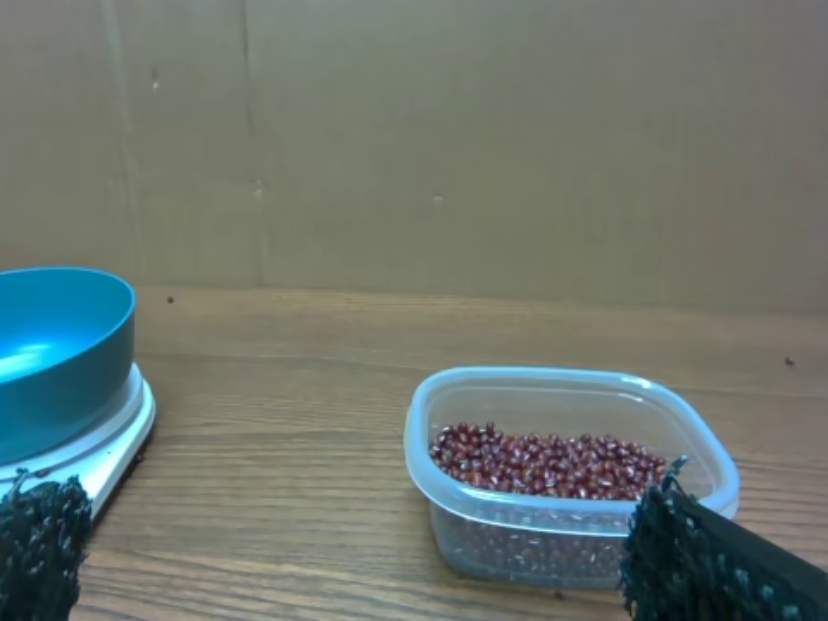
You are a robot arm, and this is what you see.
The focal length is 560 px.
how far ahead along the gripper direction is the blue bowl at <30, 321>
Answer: 29.8 cm from the fingertips.
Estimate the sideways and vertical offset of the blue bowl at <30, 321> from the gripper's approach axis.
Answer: The in-plane displacement from the gripper axis to the blue bowl at <30, 321> amounts to 25.0 cm to the left and 11.0 cm down.
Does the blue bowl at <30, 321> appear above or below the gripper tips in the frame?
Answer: The blue bowl at <30, 321> appears above the gripper tips in the frame.
